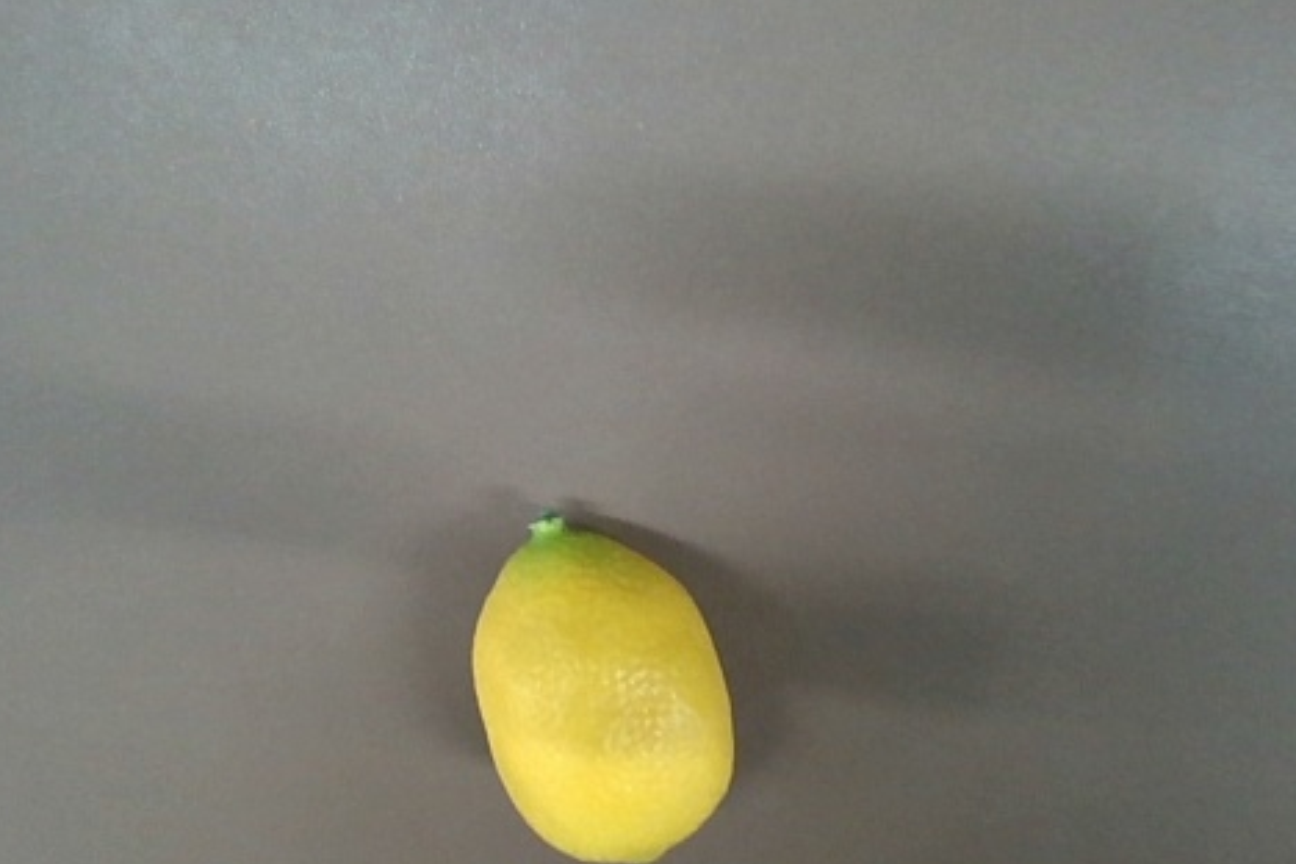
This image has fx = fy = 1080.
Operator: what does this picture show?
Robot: It shows a single yellow lemon with a green tip resting on a bare grey surface.
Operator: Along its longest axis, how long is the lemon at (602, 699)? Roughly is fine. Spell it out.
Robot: Ninety-one millimetres.
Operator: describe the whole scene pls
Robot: A yellow lemon with a green stem end lies on a plain grey surface, near the bottom edge of the view. Soft shadows fall across the surface, and the rest of it is empty.
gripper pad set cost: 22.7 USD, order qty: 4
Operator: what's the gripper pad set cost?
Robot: The gripper pad set costs 22.7 USD.
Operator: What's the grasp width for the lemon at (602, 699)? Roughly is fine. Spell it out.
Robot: Sixty-one millimetres.
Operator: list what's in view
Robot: Just one lemon on a grey surface.
